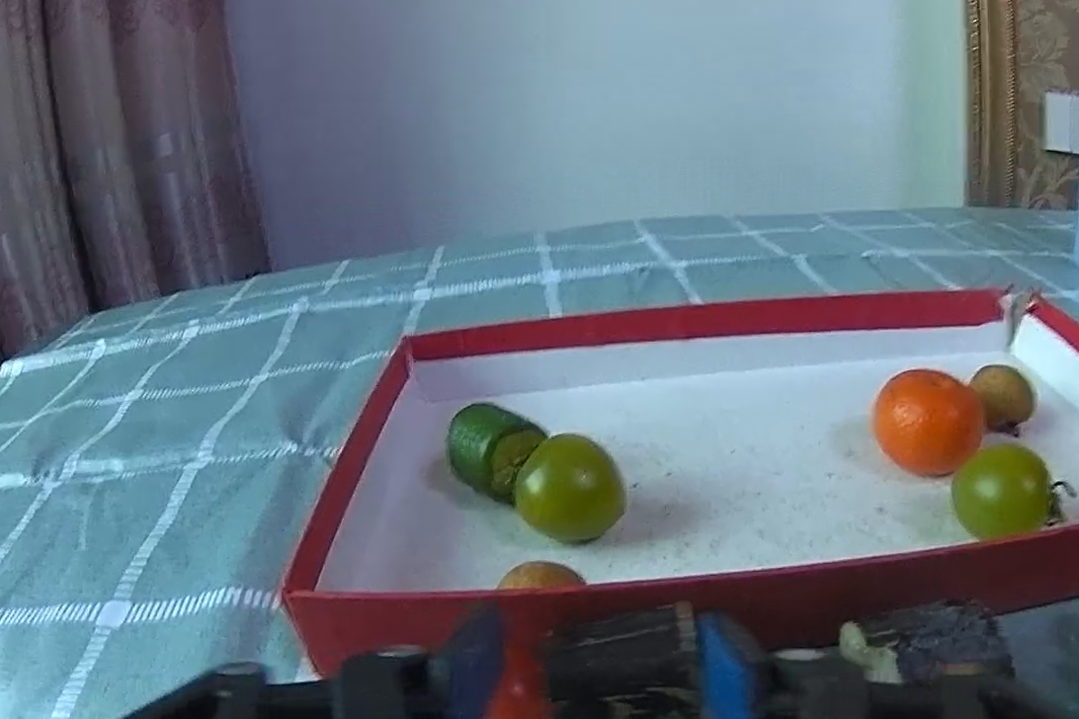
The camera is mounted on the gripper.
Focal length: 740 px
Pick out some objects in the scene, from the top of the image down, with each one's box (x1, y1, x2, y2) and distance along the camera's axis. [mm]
small brown fruit: [969, 364, 1037, 432]; 278 mm
cucumber piece: [446, 403, 546, 504]; 251 mm
green tomato: [515, 434, 626, 543]; 230 mm
green tomato: [952, 443, 1052, 540]; 210 mm
small brown fruit: [497, 561, 586, 590]; 186 mm

